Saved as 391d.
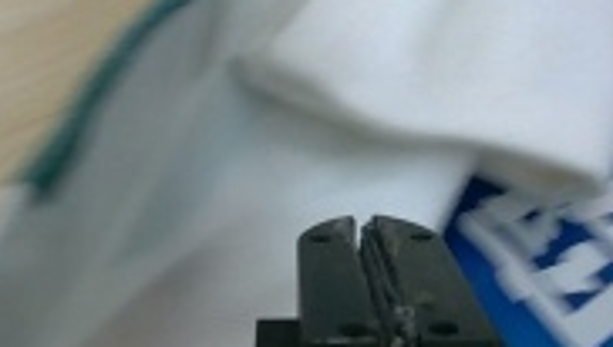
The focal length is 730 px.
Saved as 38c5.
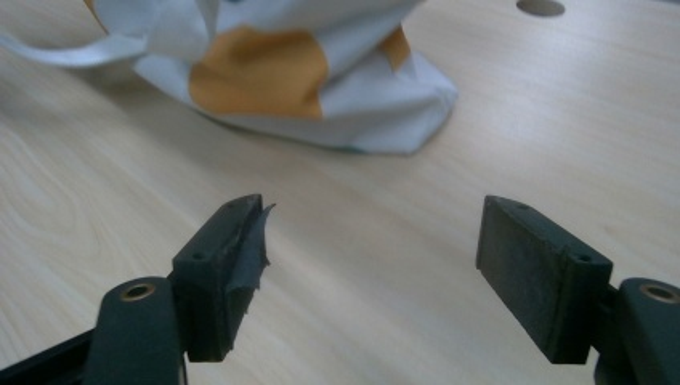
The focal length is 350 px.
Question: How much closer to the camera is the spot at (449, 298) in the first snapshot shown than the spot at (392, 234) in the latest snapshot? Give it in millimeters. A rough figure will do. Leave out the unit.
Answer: 117

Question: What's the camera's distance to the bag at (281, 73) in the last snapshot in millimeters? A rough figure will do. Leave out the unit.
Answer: 186

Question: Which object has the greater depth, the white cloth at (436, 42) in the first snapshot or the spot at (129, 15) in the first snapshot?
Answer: spot at (129, 15) in the first snapshot

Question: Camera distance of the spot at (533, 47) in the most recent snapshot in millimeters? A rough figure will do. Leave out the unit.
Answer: 320

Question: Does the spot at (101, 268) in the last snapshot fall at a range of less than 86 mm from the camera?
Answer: Nope

